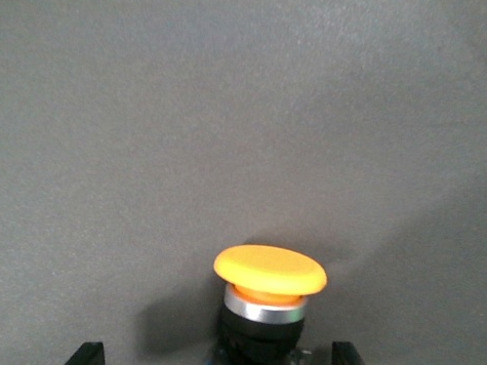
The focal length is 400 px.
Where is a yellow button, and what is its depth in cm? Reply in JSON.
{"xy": [269, 274], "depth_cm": 13.0}
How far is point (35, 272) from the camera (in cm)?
16.6
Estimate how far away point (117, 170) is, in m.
0.159
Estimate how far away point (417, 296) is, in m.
0.158
